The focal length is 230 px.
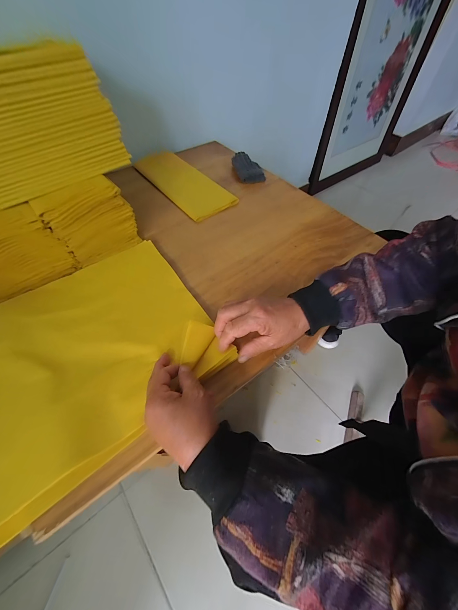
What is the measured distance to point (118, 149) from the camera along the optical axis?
38.3 centimetres

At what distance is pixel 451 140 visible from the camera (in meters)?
1.712

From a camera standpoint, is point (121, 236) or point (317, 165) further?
point (317, 165)

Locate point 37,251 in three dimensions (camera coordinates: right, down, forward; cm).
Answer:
(-30.3, -8.5, 36.3)

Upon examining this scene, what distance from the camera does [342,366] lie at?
749mm

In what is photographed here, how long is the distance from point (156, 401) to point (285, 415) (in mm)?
600

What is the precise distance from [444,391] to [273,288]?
0.819 feet

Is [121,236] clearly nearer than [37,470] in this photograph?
No

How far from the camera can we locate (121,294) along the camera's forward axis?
14.59 inches

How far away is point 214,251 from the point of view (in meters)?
0.446

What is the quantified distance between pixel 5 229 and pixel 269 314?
0.385 metres

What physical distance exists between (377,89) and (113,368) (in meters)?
1.720

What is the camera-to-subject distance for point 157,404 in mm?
234

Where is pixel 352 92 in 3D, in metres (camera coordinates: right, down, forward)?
(0.565, -0.973, 1.046)

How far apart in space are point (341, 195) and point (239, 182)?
3.818 feet

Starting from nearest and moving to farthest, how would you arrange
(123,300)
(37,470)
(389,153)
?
(37,470) → (123,300) → (389,153)

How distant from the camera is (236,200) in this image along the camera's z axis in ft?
1.754

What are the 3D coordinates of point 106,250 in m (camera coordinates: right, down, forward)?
(-0.233, -0.103, 0.434)

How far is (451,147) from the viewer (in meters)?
1.635

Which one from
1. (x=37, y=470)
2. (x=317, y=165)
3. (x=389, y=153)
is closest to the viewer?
(x=37, y=470)

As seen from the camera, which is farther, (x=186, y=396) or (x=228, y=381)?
(x=228, y=381)

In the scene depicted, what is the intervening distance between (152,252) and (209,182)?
0.896ft

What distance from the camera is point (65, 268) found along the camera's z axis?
1.331ft
